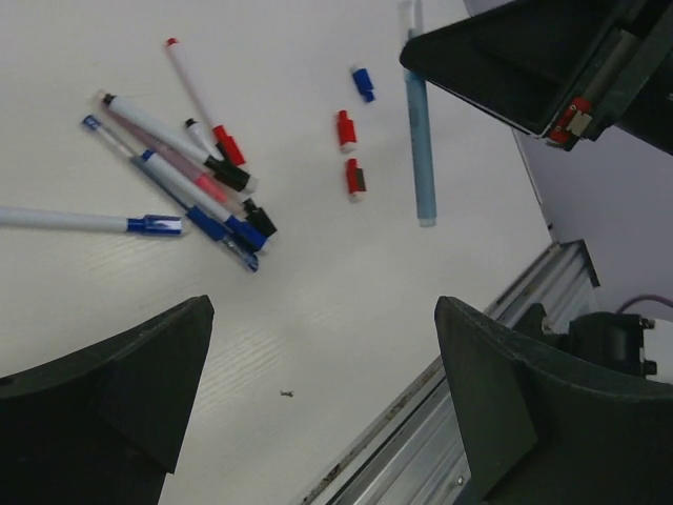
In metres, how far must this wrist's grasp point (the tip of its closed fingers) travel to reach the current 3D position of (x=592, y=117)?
0.141

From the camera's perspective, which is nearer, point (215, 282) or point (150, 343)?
point (150, 343)

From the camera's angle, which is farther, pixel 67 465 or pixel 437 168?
pixel 437 168

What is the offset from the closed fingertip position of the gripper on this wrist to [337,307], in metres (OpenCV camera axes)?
(0.004, 0.027, 0.213)

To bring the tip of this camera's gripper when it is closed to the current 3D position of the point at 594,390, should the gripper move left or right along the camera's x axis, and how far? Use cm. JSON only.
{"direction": "right", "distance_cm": 4.5}

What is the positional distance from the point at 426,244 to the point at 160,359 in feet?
1.241

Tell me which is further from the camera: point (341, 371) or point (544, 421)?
point (341, 371)

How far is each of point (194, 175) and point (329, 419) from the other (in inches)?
8.60

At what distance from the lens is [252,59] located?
0.350 meters

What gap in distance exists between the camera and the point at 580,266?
2.304 ft

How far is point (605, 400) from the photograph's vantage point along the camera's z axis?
5.6 centimetres

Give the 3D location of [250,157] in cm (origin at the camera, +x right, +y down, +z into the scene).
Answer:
(-7.2, -8.2, 33.3)

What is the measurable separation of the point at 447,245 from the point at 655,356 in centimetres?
22.6

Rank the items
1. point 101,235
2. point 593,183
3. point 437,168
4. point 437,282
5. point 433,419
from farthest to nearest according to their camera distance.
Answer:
point 593,183 → point 437,168 → point 437,282 → point 433,419 → point 101,235

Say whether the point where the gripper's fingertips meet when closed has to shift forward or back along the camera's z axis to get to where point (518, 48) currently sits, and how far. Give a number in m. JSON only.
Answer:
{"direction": "forward", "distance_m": 0.041}

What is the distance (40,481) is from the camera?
6.8cm

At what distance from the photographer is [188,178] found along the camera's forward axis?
0.290m

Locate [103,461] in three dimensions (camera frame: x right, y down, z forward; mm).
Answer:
(-48, 41, 83)

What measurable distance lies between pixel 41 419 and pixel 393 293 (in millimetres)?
360

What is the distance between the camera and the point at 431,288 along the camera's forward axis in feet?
1.474

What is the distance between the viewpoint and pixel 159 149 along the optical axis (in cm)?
27.9

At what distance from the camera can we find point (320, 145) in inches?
15.05

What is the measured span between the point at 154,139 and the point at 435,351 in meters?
0.330

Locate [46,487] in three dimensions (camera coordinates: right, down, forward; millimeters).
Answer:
(-50, 39, 70)

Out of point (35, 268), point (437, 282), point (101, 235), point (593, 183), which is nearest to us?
point (35, 268)

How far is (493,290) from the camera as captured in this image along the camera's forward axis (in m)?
0.527

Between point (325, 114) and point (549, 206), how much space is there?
1.610ft
